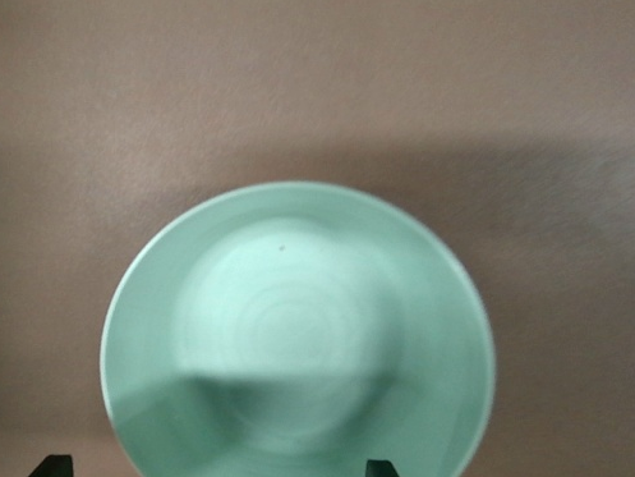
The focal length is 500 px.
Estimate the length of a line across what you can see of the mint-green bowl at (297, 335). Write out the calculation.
Real size ≈ 12.8 cm
Edge pixels: (128, 454), (466, 274)
Size in pixels = sqrt((466 - 128)^2 + (454 - 274)^2) = 383 px
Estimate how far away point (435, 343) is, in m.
0.175
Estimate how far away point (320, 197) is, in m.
0.165
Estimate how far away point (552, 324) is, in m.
0.183
